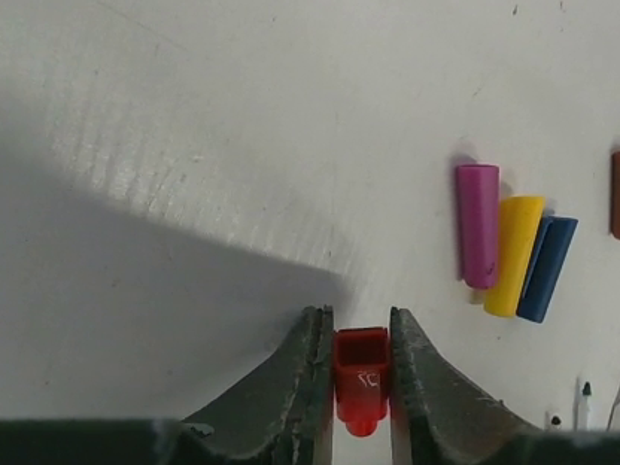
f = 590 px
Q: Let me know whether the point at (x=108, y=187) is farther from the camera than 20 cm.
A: No.
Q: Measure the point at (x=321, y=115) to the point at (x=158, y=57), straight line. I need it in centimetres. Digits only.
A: 4.1
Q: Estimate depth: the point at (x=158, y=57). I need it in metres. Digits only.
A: 0.112
